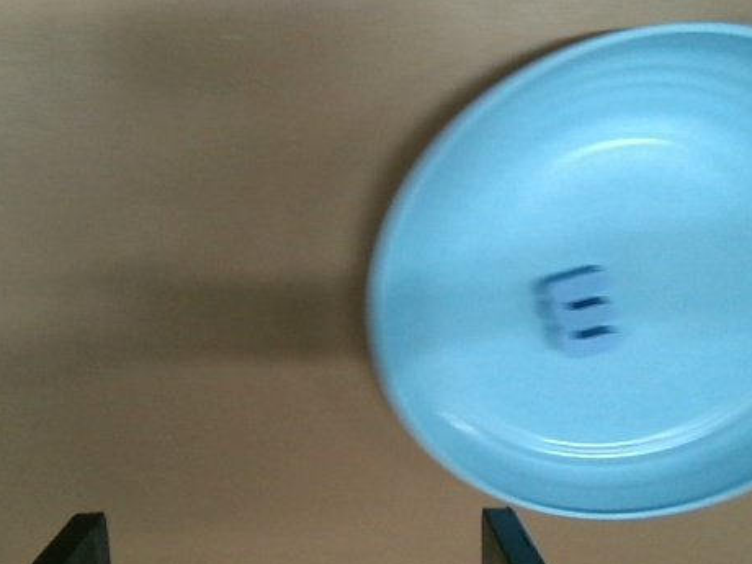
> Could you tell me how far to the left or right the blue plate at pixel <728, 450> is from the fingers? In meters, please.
Right by 0.175 m
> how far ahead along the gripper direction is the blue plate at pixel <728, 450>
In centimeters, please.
Around 9.6 cm
